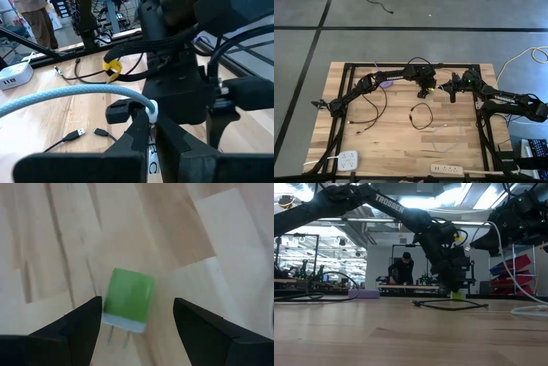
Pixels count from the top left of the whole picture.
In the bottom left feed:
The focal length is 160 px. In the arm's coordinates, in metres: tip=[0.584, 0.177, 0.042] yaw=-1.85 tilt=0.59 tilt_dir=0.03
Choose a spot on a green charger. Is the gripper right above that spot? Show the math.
Green charger: pixel (128, 299)
Going straight down, the gripper lands at: (138, 304)
Gap right in the image ≈ -0.005 m
Gap up in the image ≈ 0.003 m
Image right, in the arm's axes = (cos(yaw), sin(yaw)) = (cos(-1.85), sin(-1.85)) = (-0.276, -0.961)
Image up, in the arm's axes = (-sin(yaw), cos(yaw)) = (0.961, -0.276)
Move = gap right × image right + gap up × image up = -0.005 × (-0.276, -0.961) + 0.003 × (0.961, -0.276) = (0.004, 0.004) m
Goal = tip + move = (0.584, 0.177) + (0.004, 0.004) = (0.588, 0.181) m
Distance to move = √(0.004² + 0.004²) = 0.006 m
Lined up (within 0.02 m)? 0.006 < 0.02, so yes
